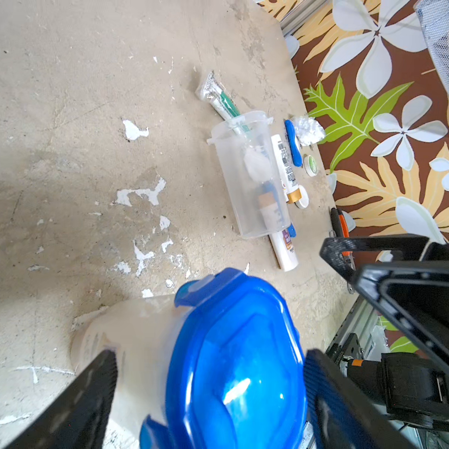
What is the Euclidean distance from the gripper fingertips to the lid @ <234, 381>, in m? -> 0.012 meters
